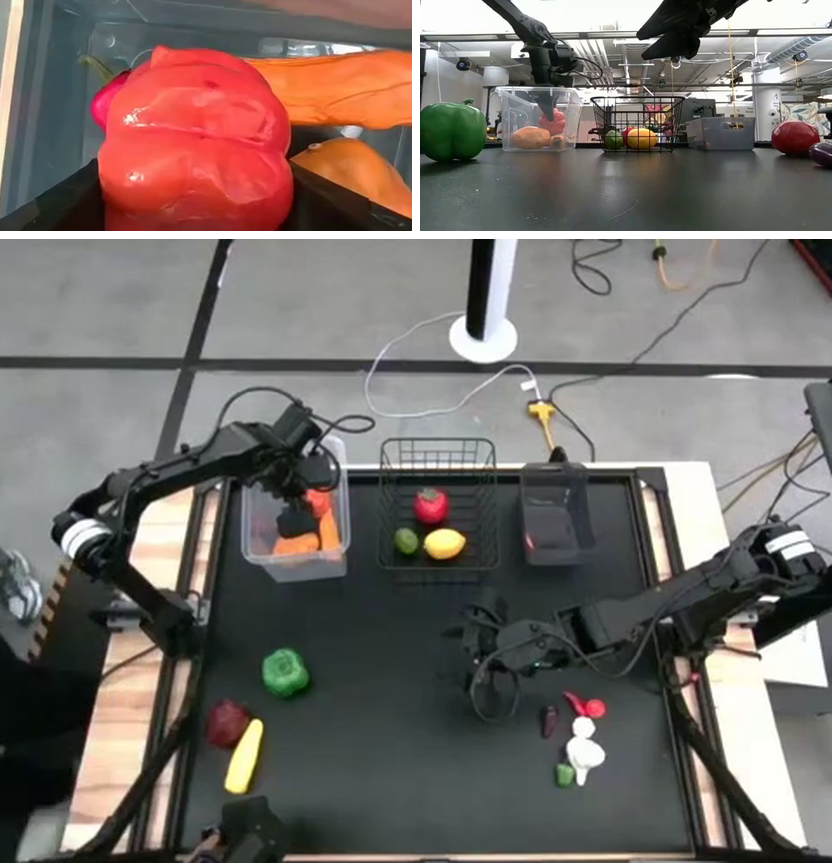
The distance from the camera to the red pepper seen at (195, 168) is 82 mm.
The estimated depth of the carrot seen at (361, 90) from the camera is 155 mm.
The distance between the lens and point (82, 41) is 188 mm.
Judging by eye, point (348, 118) is 157 mm from the camera.
The direct distance between point (219, 85) and the red pepper seen at (195, 168) works out to 25 mm.
Looking through the camera, point (373, 54) is about 158 mm away.
Along the camera's viewing axis, point (301, 69) is 158 mm out.
